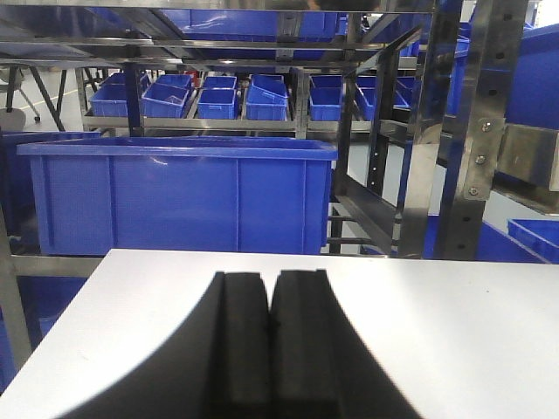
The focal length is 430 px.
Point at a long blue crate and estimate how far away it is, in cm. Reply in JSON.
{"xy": [175, 197], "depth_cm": 63.8}
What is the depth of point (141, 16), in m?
0.69
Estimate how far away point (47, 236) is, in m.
0.66
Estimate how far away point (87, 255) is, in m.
0.68
